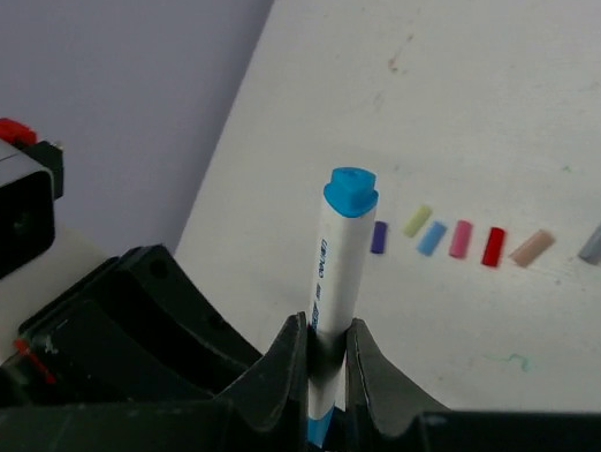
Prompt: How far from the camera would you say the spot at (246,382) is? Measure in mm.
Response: approximately 95mm

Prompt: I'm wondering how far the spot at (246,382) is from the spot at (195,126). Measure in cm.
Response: approximately 69.4cm

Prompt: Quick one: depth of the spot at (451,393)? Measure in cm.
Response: approximately 34.0cm

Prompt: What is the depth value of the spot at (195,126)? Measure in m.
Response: approximately 0.744m

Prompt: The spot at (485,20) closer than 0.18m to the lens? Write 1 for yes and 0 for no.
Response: 0

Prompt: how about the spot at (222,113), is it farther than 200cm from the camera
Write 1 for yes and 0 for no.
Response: 0

